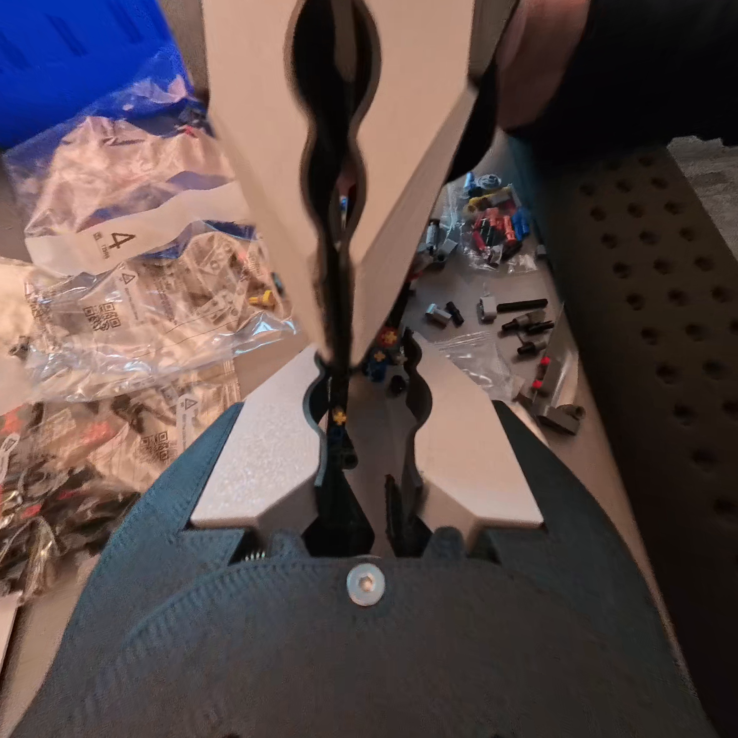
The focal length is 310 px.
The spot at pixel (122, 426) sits 185 mm from the camera.
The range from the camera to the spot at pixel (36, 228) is 221 mm.
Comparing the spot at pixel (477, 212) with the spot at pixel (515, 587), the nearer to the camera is the spot at pixel (515, 587).
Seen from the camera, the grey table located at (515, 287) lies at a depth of 208 mm.
